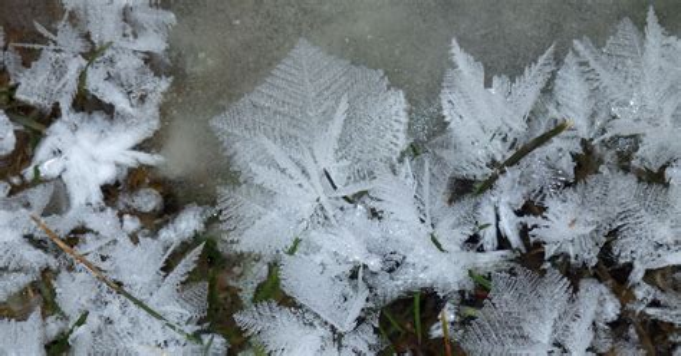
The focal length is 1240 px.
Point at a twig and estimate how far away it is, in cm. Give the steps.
Location: (112, 283)
Endpoints: (30, 217), (201, 343)
Span in the image = √((201 − 30)² + (343 − 217)²) = 212 px
True span ≈ 4.5 cm
Depth = focal length × true span / span in the image = 1240 × 4.5 / 212 = 26.3 cm
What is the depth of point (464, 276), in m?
0.26
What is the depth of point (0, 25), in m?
0.27
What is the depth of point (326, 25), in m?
0.27
